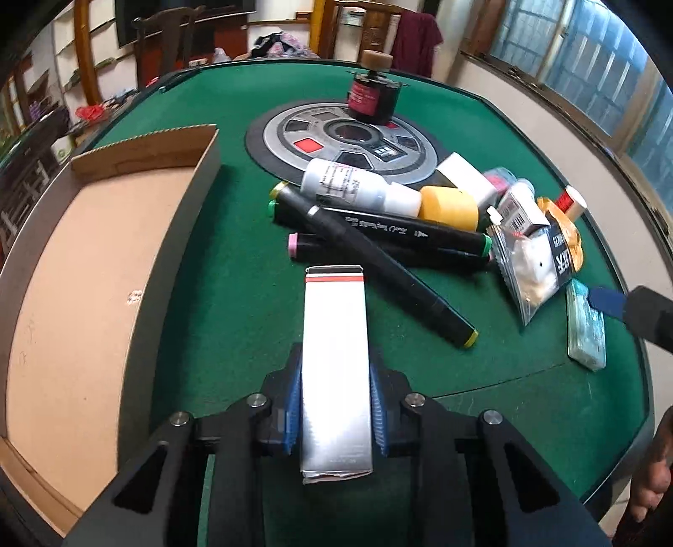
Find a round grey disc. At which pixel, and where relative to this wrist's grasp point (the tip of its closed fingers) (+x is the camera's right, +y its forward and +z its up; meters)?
[345, 143], offset (0.010, 0.096, 0.171)

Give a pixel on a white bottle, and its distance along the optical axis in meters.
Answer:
(349,187), 0.152 meters

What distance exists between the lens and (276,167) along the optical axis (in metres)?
0.20

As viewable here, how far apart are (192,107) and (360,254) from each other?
1.123 ft

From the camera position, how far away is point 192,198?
142 mm

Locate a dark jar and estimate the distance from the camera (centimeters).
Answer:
(372, 99), 23.1 centimeters

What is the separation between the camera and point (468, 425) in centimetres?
6.6

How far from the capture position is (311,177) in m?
0.15

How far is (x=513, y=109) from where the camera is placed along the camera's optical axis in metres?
0.96

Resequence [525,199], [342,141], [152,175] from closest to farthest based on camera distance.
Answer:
[525,199], [152,175], [342,141]

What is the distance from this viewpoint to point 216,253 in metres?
0.15

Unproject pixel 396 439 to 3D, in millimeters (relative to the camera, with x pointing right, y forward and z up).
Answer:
(18, 65, -46)

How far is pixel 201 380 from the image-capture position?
0.11 meters

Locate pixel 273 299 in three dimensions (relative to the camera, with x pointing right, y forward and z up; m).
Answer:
(-0.034, 0.138, -0.009)

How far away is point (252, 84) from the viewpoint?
317 mm

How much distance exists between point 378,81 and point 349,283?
0.24 metres

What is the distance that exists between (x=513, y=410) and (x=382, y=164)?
22.1cm

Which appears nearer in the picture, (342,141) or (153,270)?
(153,270)

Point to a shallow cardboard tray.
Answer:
[84, 269]

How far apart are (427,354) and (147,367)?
0.483 ft

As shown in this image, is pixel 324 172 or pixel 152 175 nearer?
pixel 324 172
